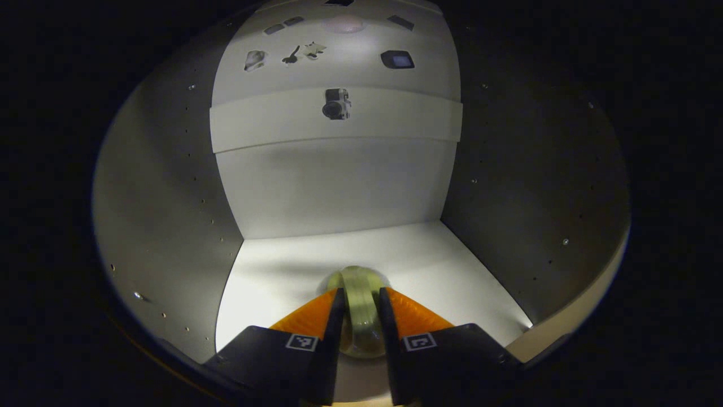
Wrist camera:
> Report the point-to-point distance between the spot at <268, 148> and the spot at <397, 215>. Use millimeters. Digits only.
223
> Would you say the spot at <397, 171> sits under 180 mm away from the camera? Answer yes or no.
no
> When you look at this picture and think about how far things are from the camera, which would you say is nearer, the spot at <397, 215> or the spot at <395, 107>?
spot at <395, 107>
> Say the depth of the spot at <242, 298>. Use millimeters. Digits only.
154
> Tell me the distance between the camera and the spot at <353, 102>. Use millimeters. Digits only.
186
> Quick sanity check: the spot at <268, 148> more than 100 mm out from the camera? Answer yes or no.
yes
> Distance of the spot at <255, 181> from the lens in millimeters? Digits only.
212
